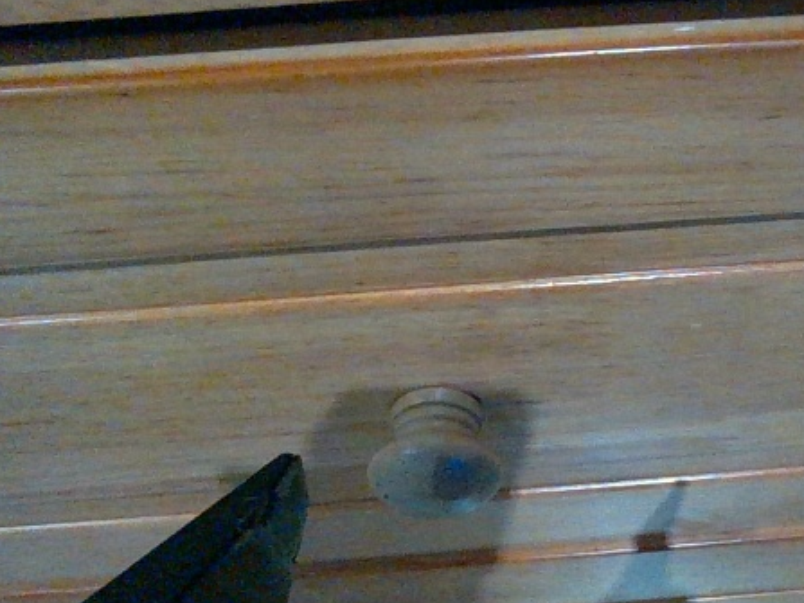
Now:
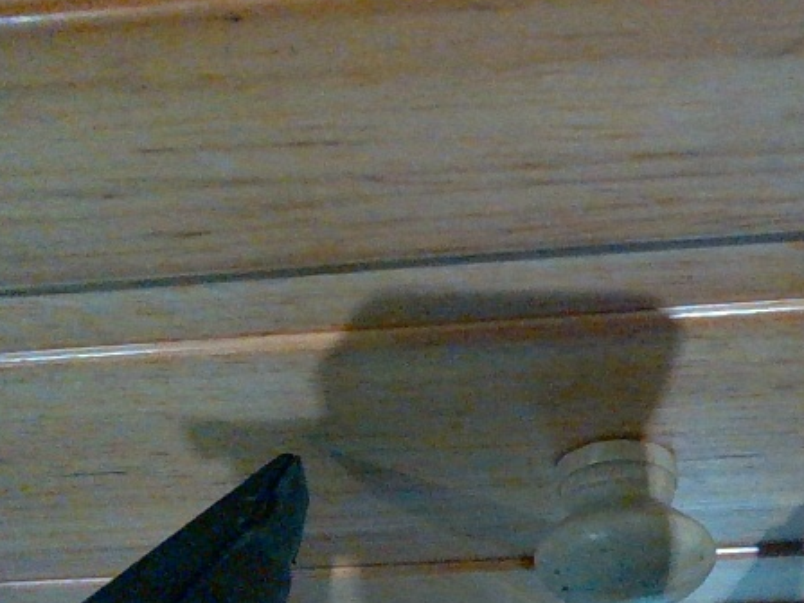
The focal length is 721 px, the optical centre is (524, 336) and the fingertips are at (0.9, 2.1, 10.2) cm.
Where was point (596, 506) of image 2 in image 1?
[409, 433]
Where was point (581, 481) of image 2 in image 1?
[408, 416]
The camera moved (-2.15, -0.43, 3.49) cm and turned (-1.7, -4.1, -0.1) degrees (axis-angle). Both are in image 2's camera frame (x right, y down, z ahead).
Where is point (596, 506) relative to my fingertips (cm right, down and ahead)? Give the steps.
Match in image 1: (409, 433)
Lens distortion: small
With the camera's turn undone = (409, 433) rotated by (1.7, 4.1, 0.1) degrees = (462, 410)
Shift in x = 462 − 596 = -134 px
Pixels from centre = 462 − 524 = -62 px
Depth = (focal length × move right − pixels from centre × move ahead) ÷ shift = (721 × (-2.15) − (-62) × 3.49) ÷ (-134) = (-1550.15 − (-216.38)) ÷ (-134) = -1333.77 ÷ (-134) = 10.0 cm
Right of the camera = (x − centre x) × depth ÷ focal length = (596 − 524) × 10.0 ÷ 721 = 1.0 cm
Down from the camera = (y − centre y) × depth ÷ focal length = (506 − 336) × 10.0 ÷ 721 = 2.4 cm
From the fingertips = (right, down, depth) − fingertips = (1.0, 2.4, 10.0) − (0.9, 2.1, 10.2) = (0.1, 0.3, -0.2) cm
Would closing now pinch that exact spot? yes
